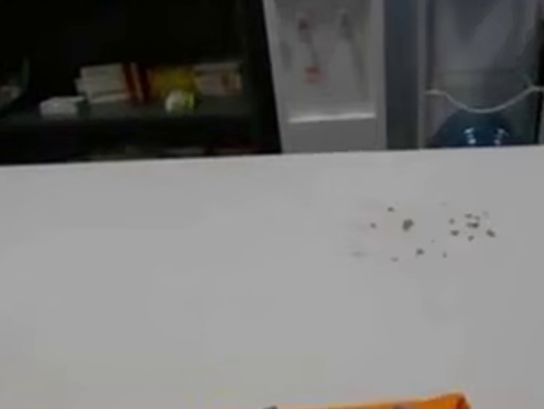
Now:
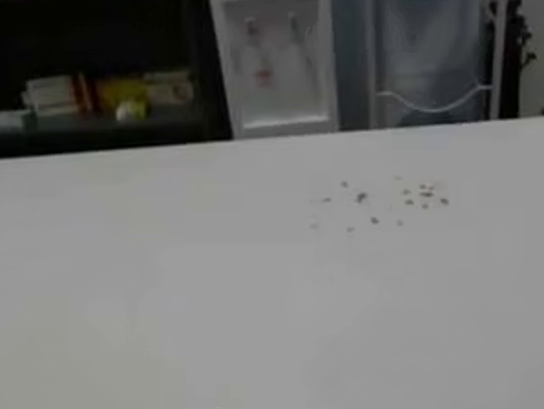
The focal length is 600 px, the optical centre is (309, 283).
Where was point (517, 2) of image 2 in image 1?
out of view
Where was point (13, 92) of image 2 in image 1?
[68, 77]
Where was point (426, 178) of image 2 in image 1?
[472, 207]
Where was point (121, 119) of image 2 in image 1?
[170, 109]
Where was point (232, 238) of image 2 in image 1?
[278, 261]
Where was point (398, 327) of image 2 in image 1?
[438, 368]
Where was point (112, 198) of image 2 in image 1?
[163, 211]
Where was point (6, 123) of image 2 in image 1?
[60, 109]
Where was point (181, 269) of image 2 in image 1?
[228, 292]
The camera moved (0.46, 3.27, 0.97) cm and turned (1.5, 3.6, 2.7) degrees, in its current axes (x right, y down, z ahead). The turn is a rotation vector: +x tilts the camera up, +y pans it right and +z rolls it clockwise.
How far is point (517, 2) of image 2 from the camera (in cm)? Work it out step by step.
In image 1: out of view, so can't triangulate
Estimated depth ≈ 170.8 cm
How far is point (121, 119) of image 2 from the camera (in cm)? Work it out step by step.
In image 1: (170, 109)
Lens distortion: small
Without the rotation = (170, 109) rotated by (-1.5, -3.6, -2.7) degrees = (123, 131)
Disparity in y = 131 - 119 = 12 px
Pixels from centre = 131 - 283 = -152 px
Depth = (focal length × move down - pixels from centre × move ahead) / disparity = (600 × 3.27 - (-152) × 0.97) / 12 = (1962 - (-147.44)) / 12 = 2109.44 / 12 = 175.8 cm
